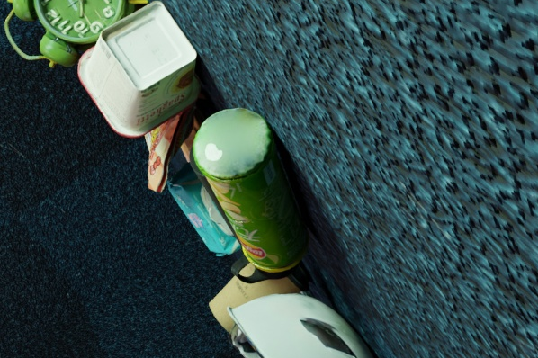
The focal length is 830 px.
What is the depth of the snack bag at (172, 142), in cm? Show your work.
Edge pixels: (193, 104), (148, 189)
Actual size across the view ~ 12.3 cm
Size in pixels = sqrt((193 - 148)**2 + (189 - 104)**2) = 96 px
Depth = focal length * actual size / size in pixels = 830 * 12.3 / 96 = 106.3 cm
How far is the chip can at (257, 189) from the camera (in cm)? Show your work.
Edge pixels: (219, 110), (278, 272)
Actual size across the view ~ 16.4 cm
Size in pixels = sqrt((278 - 219)**2 + (272 - 110)**2) = 172 px
Depth = focal length * actual size / size in pixels = 830 * 16.4 / 172 = 79.1 cm
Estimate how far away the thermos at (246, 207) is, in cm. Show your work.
Edge pixels: (199, 168), (295, 267)
Actual size across the view ~ 15.6 cm
Size in pixels = sqrt((295 - 199)**2 + (267 - 168)**2) = 138 px
Depth = focal length * actual size / size in pixels = 830 * 15.6 / 138 = 93.8 cm
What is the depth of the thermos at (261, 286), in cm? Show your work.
Edge pixels: (213, 316), (303, 267)
Actual size across the view ~ 14.5 cm
Size in pixels = sqrt((303 - 213)**2 + (316 - 267)**2) = 102 px
Depth = focal length * actual size / size in pixels = 830 * 14.5 / 102 = 118.0 cm
